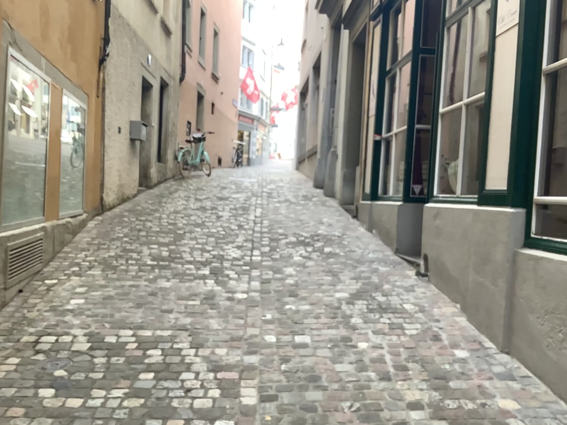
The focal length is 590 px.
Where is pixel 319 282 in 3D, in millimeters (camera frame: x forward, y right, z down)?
(4893, 295, 582)

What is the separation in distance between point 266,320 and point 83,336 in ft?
3.76

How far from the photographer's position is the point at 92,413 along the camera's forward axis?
2.64 metres

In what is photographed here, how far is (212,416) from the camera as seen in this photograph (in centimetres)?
263

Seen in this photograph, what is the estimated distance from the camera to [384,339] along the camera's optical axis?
3.60 m

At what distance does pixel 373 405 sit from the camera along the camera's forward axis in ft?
9.05

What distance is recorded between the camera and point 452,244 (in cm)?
444

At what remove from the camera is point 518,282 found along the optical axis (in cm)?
330

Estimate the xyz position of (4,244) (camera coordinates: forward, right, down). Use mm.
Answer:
(4037, -1888, 214)

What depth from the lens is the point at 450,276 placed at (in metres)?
4.48

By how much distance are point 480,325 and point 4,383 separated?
2.78 meters

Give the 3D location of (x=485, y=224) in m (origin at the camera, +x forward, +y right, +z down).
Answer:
(3.75, 1.30, 0.08)

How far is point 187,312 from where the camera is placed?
405cm

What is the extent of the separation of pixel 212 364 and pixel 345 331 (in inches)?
37.6

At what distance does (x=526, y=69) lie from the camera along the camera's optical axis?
339 cm

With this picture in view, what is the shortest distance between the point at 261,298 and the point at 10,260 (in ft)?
5.91
